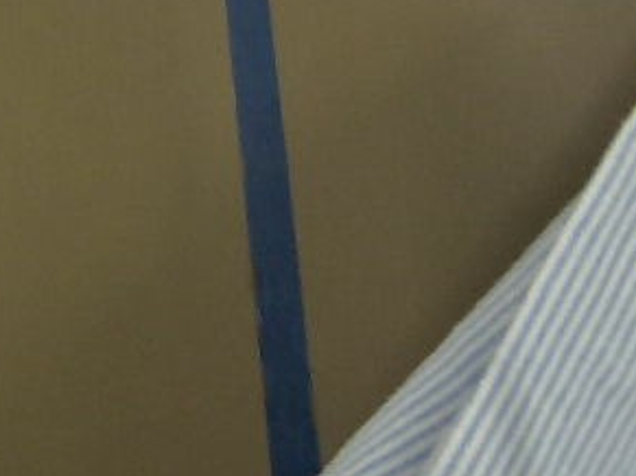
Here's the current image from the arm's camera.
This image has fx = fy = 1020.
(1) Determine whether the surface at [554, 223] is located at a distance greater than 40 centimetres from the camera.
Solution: no
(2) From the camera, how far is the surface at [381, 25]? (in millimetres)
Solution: Depth: 234 millimetres.
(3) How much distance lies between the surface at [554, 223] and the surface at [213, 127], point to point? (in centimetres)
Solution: 7.4 centimetres or so.
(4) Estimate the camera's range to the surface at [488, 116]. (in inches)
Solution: The depth is 9.1 inches.
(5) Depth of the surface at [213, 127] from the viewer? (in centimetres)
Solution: About 22.4 centimetres.
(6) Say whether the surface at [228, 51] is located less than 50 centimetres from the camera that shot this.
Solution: yes
